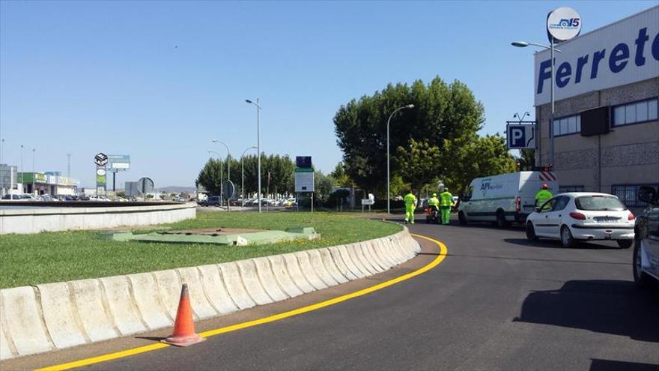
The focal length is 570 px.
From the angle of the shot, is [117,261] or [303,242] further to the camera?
[303,242]

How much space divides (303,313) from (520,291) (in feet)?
12.0

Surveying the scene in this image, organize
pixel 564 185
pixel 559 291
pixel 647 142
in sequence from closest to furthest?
1. pixel 559 291
2. pixel 647 142
3. pixel 564 185

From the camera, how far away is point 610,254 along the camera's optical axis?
14.4m

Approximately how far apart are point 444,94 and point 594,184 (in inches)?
951

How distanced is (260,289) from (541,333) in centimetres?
390

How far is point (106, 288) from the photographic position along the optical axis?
6465 mm

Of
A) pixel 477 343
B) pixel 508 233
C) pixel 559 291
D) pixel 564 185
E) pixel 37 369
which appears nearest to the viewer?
pixel 37 369

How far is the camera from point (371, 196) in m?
47.3

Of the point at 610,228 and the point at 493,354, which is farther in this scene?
the point at 610,228

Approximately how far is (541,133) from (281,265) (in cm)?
3143

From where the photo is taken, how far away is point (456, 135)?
54219mm

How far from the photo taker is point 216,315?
23.9 ft

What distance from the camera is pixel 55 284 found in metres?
6.08

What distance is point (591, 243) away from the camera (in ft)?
57.1

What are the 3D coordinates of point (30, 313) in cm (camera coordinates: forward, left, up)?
(572, 300, -128)

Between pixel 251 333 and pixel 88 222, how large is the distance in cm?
1439

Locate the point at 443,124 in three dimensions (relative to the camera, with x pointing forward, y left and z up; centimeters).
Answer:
(5444, -1088, 585)

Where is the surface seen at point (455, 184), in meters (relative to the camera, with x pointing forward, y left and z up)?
(50.91, -11.25, 0.13)

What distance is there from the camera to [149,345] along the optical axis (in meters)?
5.91

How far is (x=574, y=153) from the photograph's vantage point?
33406 mm

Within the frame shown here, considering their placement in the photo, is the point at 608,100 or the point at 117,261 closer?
the point at 117,261

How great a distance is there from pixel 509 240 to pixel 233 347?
14.6 m
